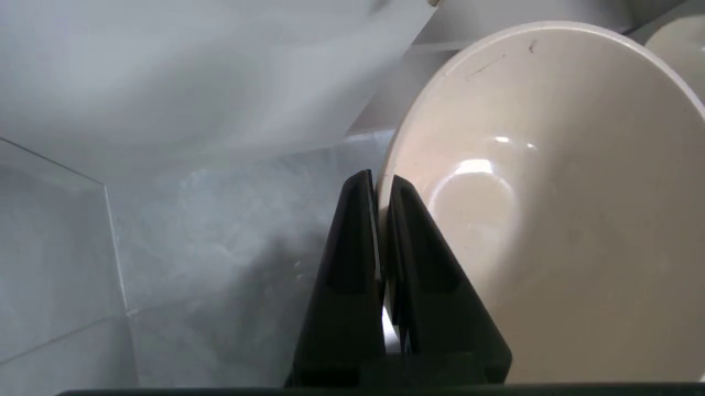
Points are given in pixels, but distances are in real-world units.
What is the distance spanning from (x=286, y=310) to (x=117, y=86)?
57.1cm

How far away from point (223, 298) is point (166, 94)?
496mm

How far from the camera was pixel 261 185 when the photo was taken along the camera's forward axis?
0.735 meters

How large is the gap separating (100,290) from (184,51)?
490 millimetres

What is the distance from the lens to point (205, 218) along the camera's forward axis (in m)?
0.705

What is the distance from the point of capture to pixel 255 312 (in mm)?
741

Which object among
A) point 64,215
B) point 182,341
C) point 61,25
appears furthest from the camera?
point 182,341

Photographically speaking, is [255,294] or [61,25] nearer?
[61,25]

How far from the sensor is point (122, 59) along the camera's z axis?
0.265 m

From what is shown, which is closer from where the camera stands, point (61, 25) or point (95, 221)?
point (61, 25)

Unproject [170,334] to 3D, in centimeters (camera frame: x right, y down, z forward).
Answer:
(-35.4, 25.8, 69.7)

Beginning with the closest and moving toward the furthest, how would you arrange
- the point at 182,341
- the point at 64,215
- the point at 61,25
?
1. the point at 61,25
2. the point at 64,215
3. the point at 182,341

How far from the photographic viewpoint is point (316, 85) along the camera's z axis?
1.314 feet

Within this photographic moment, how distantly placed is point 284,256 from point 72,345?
0.373m

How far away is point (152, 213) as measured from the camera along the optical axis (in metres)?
0.676

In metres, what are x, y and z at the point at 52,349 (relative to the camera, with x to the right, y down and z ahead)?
(-0.364, 0.179, 0.433)

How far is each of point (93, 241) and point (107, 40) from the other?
18.04 inches

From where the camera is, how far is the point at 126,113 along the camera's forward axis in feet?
1.162

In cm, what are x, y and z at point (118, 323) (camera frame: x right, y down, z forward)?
(-41.1, 21.4, 62.9)

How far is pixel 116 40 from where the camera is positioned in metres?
0.241

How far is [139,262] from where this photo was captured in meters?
0.672

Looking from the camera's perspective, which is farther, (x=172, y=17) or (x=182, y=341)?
(x=182, y=341)

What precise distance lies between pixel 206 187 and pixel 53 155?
300 millimetres
